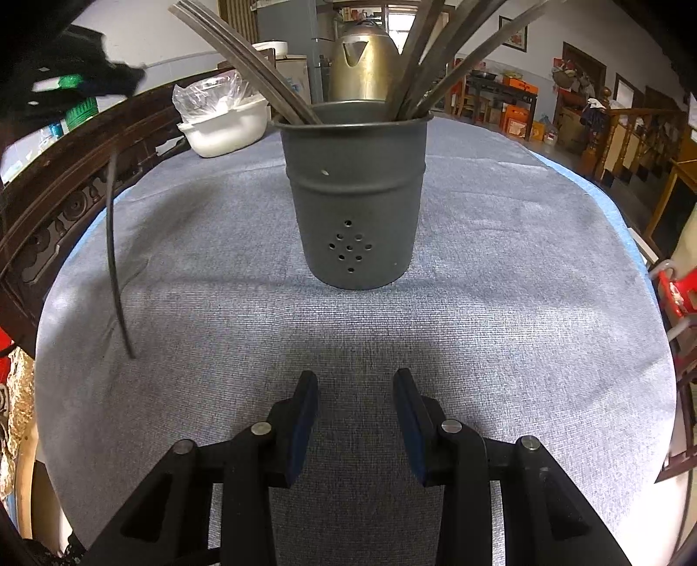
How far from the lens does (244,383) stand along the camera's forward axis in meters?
0.128

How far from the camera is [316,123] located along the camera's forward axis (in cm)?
12.2

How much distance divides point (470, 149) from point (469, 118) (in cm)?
411.0

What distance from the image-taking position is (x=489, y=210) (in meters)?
0.223

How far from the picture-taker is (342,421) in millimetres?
116

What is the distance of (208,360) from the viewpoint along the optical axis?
13.7 cm

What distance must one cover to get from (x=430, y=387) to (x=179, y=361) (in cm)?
14.5

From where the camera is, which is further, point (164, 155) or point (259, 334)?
point (164, 155)

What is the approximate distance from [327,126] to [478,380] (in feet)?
0.442

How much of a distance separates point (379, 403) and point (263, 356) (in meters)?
0.066

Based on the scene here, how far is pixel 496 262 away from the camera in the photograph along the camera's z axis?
175 mm

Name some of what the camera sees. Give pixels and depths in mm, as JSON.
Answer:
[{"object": "grey metal utensil holder", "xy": [355, 200], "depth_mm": 114}, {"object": "grey cloth", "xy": [501, 283], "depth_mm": 162}]

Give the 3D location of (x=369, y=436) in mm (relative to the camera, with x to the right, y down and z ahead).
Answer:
(8, 58, 110)

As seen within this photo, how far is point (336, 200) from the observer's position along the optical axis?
0.375 ft

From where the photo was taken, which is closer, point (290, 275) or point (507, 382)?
point (507, 382)

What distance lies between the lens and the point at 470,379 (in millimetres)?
124

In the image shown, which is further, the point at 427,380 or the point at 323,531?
the point at 427,380

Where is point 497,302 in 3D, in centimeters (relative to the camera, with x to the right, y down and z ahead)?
(9.2, -0.3, 15.2)
